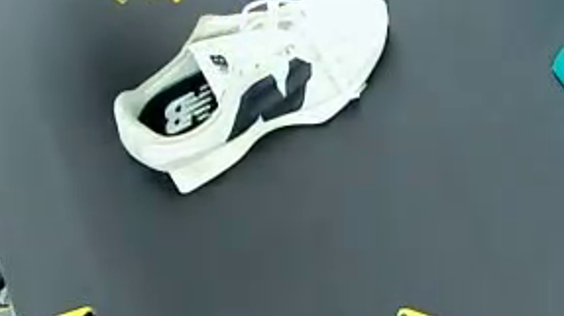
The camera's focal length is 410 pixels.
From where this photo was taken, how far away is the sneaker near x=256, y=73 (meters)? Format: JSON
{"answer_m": 0.339}
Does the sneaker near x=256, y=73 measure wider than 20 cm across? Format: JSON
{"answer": false}
